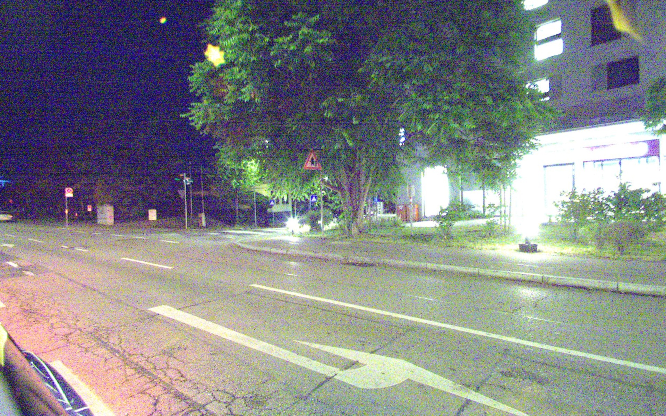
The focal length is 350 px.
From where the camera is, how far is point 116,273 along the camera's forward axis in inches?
308

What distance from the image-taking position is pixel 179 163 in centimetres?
3223

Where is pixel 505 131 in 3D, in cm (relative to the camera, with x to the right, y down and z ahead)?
(578, -239, 1124)

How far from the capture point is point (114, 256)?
10.5 metres

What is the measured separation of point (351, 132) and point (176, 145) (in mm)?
27878

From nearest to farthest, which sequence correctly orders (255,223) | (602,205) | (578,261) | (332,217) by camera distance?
(578,261)
(602,205)
(332,217)
(255,223)

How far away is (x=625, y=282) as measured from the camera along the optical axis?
5509mm

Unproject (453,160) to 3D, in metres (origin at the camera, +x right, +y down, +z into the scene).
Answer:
(4.89, -1.75, 13.49)

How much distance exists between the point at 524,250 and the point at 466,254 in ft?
5.11

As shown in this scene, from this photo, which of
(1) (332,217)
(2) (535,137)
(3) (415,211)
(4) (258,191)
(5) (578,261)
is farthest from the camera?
(4) (258,191)

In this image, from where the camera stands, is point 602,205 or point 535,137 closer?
point 602,205

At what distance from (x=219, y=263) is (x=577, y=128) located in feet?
51.9

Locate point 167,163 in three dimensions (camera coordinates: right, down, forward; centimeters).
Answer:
(-1430, -372, 3083)

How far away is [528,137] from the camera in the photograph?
11.0 metres

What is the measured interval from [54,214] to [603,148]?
174 feet

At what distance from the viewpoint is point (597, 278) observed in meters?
5.88

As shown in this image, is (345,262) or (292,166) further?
(292,166)

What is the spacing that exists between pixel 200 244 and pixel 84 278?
23.5 feet

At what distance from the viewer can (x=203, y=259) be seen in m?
9.73

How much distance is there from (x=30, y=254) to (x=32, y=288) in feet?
22.9

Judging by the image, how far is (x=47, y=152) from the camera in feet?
147

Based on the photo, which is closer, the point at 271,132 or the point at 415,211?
the point at 271,132

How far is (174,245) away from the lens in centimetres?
1390
